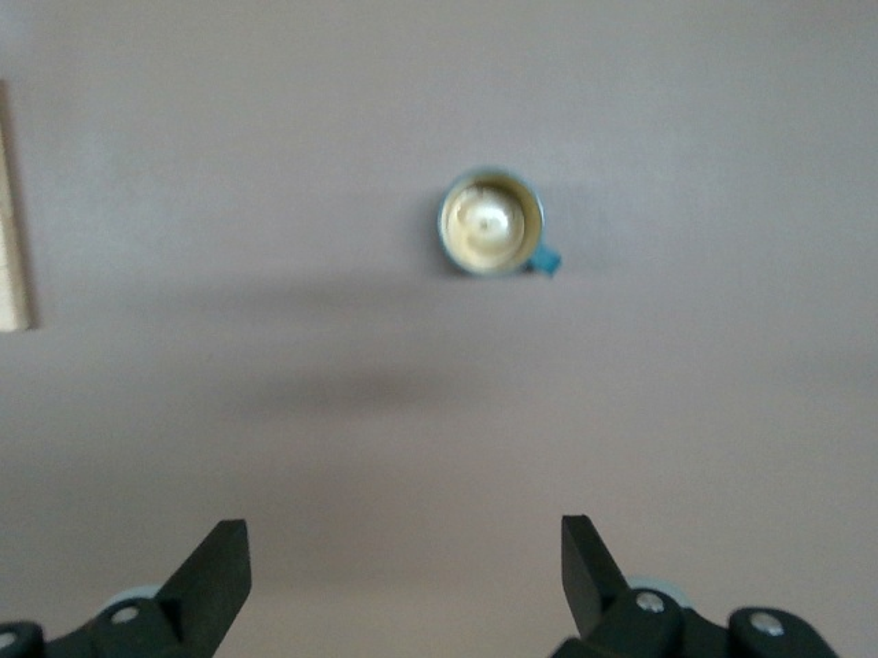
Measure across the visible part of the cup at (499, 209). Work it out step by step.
Actual span ≈ 9.7 cm
Opposite edges: (498, 275), (500, 169)
Span in pixels = √((500 − 498)² + (275 − 169)²) = 106 px
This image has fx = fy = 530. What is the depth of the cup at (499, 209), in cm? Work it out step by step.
Depth = focal length × actual span ÷ span in pixels = 530 × 9.7 ÷ 106 = 48.5 cm
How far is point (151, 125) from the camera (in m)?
0.500
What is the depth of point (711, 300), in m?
0.500
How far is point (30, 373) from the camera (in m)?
0.546
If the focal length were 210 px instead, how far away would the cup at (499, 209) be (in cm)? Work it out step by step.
Depth = focal length × actual span ÷ span in pixels = 210 × 9.7 ÷ 106 = 19.2 cm
